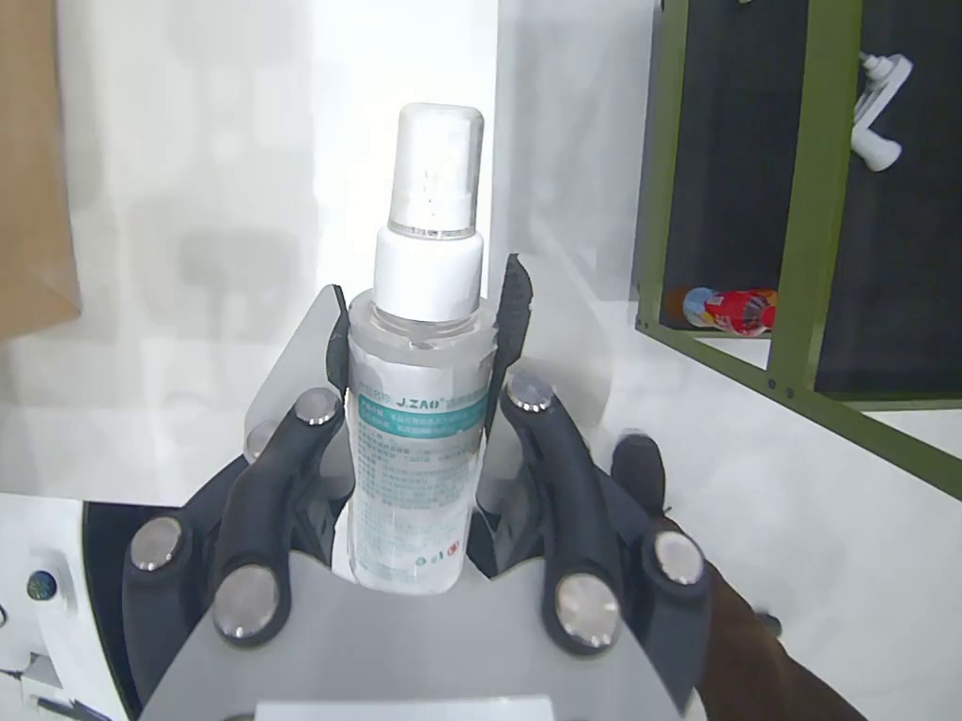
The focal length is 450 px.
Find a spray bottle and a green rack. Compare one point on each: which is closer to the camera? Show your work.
Spray bottle: at (416, 401), depth ~ 10.4 cm
Green rack: at (820, 99), depth ~ 41.4 cm
Depths: 10.4 < 41.4
Closer: spray bottle
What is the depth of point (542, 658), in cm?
5.4
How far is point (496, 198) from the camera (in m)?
0.854
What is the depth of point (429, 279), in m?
0.102
